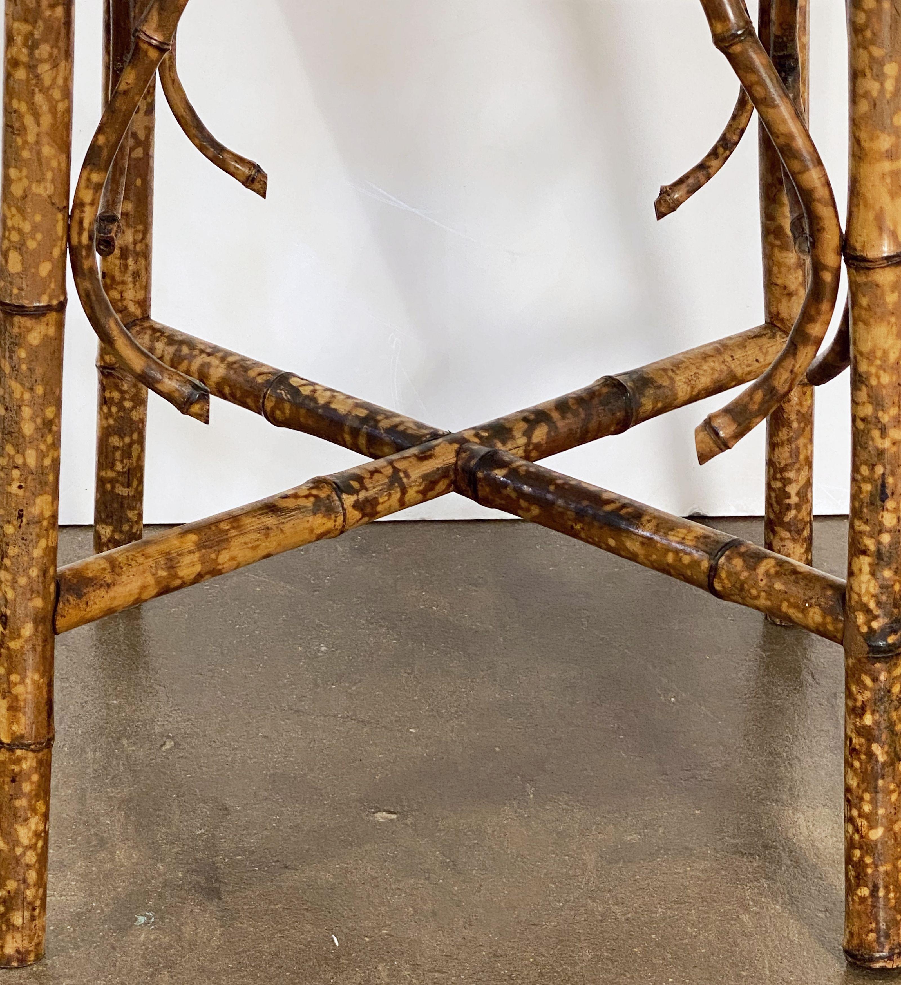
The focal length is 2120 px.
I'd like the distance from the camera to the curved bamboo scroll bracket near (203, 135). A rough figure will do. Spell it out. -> Five feet
